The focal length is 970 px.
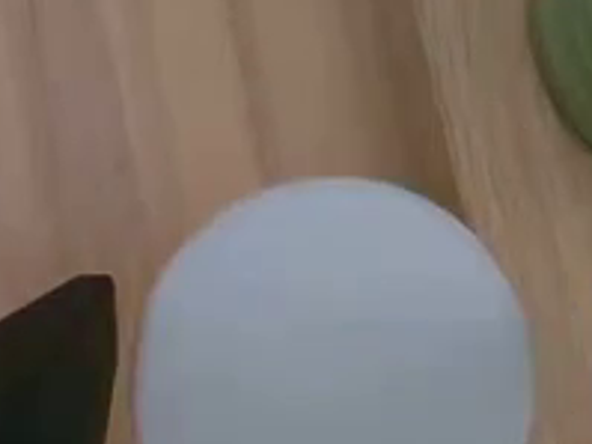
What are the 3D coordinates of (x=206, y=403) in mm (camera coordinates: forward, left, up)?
(103, 9, -19)

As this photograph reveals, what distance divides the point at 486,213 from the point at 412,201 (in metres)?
0.03

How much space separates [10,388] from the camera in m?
0.08

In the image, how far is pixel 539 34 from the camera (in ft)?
0.44

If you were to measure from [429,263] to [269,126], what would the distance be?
0.07 metres

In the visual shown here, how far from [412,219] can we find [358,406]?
0.02m

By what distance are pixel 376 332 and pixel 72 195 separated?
0.252ft

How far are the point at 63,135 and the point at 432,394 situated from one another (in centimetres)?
8.7

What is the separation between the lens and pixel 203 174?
0.17 metres

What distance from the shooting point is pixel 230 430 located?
0.10 metres

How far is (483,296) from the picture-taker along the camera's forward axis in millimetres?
109

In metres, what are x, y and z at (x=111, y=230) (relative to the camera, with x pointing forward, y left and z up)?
(0.166, 0.032, -0.001)

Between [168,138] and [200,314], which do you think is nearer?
[200,314]

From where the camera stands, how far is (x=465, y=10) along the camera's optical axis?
0.445 feet

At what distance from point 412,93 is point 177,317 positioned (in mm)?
56

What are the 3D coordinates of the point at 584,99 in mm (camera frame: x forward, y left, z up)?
(128, -38, 16)

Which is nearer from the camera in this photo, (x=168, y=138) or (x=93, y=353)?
(x=93, y=353)

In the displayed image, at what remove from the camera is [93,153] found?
0.545 feet

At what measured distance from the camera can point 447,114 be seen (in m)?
0.14

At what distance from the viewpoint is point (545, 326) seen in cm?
13.4
